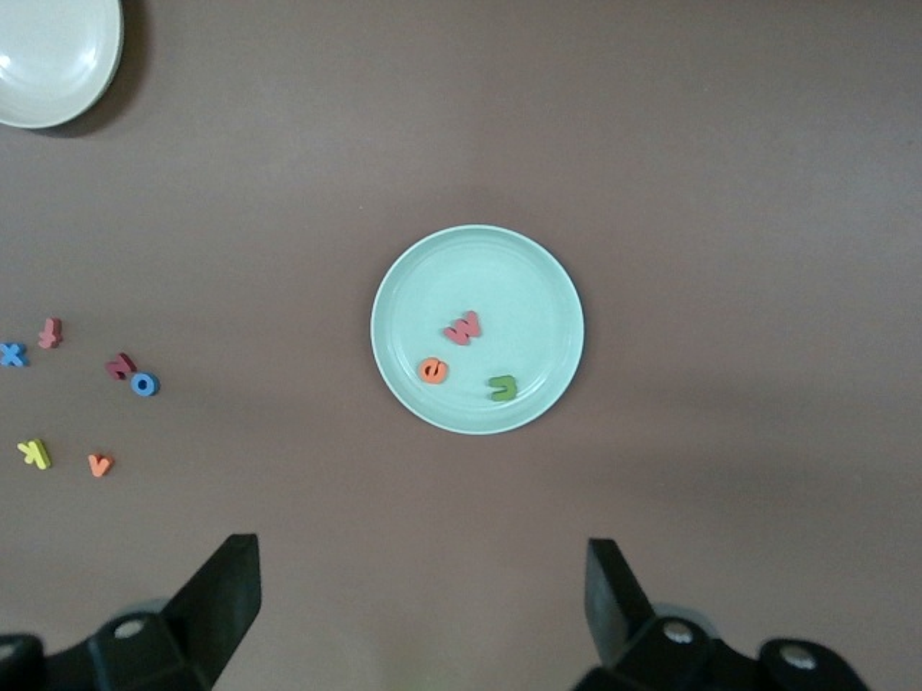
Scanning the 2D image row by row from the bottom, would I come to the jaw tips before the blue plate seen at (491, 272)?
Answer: yes
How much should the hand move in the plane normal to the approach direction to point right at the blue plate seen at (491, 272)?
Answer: 4.0 cm right, 8.8 cm up
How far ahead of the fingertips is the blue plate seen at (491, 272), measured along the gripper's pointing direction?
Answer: 37.8 cm
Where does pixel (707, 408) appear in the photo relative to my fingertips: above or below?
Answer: above
